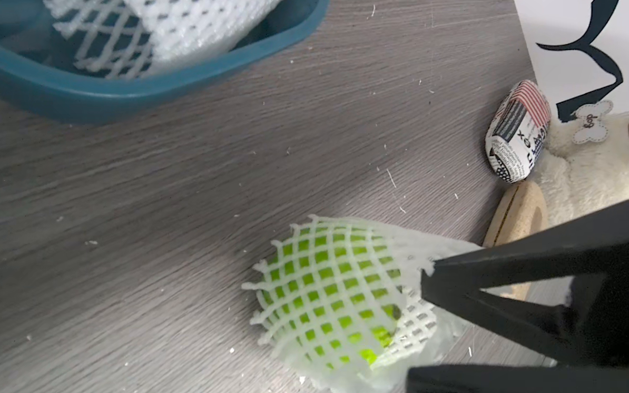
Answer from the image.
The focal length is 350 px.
| sensor-to-custard apple @ (332, 298) distance (cm) | 15 |
| depth at point (530, 242) (cm) | 12 |
| point (126, 261) depth (from camera) (cm) | 17 |
| point (364, 1)-point (481, 69) closer to camera | point (364, 1) |
| closest between point (557, 110) and point (352, 148) | point (352, 148) |
